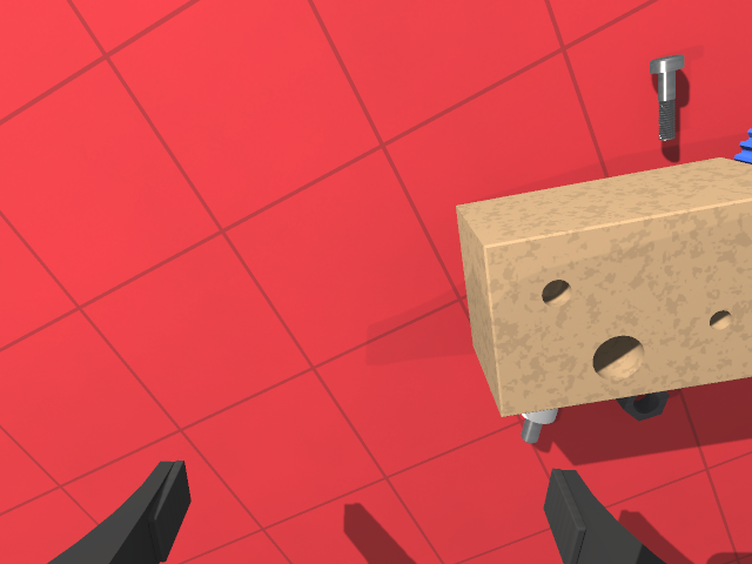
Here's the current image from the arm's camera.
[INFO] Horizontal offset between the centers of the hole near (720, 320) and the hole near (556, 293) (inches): 1.6
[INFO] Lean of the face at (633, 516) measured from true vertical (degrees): 90
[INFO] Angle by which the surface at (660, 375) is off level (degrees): 0
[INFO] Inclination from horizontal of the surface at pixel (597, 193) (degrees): 90
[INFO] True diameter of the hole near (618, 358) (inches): 0.5
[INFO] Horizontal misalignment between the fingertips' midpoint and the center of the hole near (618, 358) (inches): 2.7
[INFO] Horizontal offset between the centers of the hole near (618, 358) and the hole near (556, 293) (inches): 1.0
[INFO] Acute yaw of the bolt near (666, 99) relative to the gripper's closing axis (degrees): 76
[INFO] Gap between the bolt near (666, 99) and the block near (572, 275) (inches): 0.3
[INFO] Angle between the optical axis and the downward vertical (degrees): 22
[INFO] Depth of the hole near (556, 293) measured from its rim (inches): 0.2
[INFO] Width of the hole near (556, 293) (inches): 0.3
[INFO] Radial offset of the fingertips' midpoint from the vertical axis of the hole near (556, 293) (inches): 2.6
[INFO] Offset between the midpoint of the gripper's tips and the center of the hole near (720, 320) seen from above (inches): 3.6
